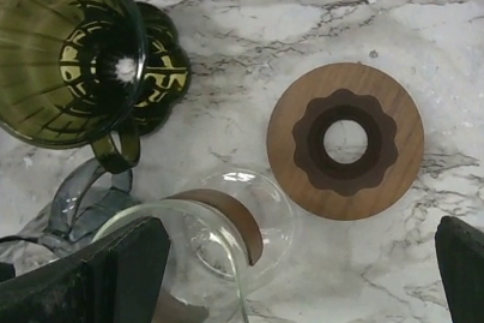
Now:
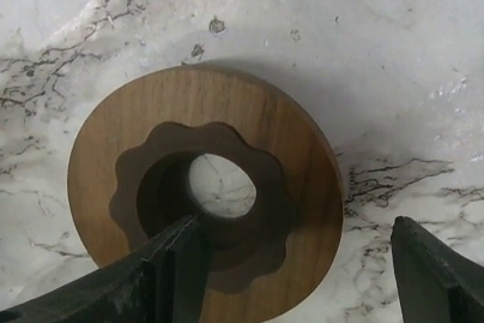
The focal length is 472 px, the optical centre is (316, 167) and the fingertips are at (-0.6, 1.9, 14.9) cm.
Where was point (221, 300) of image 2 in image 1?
[335, 198]
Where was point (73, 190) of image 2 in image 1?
[276, 112]
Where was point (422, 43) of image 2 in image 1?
[477, 91]
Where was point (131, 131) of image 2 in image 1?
[322, 88]
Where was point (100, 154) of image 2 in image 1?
[300, 96]
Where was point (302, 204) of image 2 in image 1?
[400, 152]
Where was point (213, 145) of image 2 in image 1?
[365, 106]
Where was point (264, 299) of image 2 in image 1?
[360, 204]
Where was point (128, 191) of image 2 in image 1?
[308, 121]
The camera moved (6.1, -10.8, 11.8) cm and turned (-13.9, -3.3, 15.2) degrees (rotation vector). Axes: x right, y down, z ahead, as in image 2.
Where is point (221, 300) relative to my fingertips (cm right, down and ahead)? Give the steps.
In image 1: (335, 198)
Lens distortion: small
Corrected for the turn = (335, 198) rotated by (13.9, 3.3, -15.2) degrees = (355, 74)
Parallax in y = 74 - 300 = -226 px
Pixels from centre = 74 - 167 = -93 px
Depth = (focal length × move down - pixels from centre × move ahead) / parallax = (472 × (-10.8) - (-93) × 11.8) / (-226) = (-5097.6 - (-1097.4)) / (-226) = -4000.2 / (-226) = 17.7 cm
Right of the camera = (x - centre x) × depth / focal length = (221 - 316) × 17.7 / 472 = -3.6 cm
Down from the camera = (y - centre y) × depth / focal length = (300 - 167) × 17.7 / 472 = 5.0 cm
Offset = (right, down, depth) - fingertips = (-3.6, 5.0, 17.7) - (-0.6, 1.9, 14.9) = (-3.0, 3.1, 2.8) cm
If I closed now, would that point be between the fingertips? no
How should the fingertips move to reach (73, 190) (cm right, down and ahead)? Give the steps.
In image 1: (276, 112)
Lens distortion: small
Corrected for the turn = (276, 112) rotated by (13.9, 3.3, -15.2) degrees = (272, 2)
Parallax in x = 272 - 73 = 199 px
Pixels from centre = 272 - 316 = -44 px
Depth = (focal length × move right - pixels from centre × move ahead) / parallax = (472 × 6.1 - (-44) × 11.8) / 199 = (2879.2 - (-519.2)) / 199 = 3398.4 / 199 = 17.1 cm
Right of the camera = (x - centre x) × depth / focal length = (73 - 316) × 17.1 / 472 = -8.8 cm
Down from the camera = (y - centre y) × depth / focal length = (190 - 167) × 17.1 / 472 = 0.8 cm
Offset = (right, down, depth) - fingertips = (-8.8, 0.8, 17.1) - (-0.6, 1.9, 14.9) = (-8.2, -1.1, 2.2) cm
If I closed now, would that point be between the fingertips? no
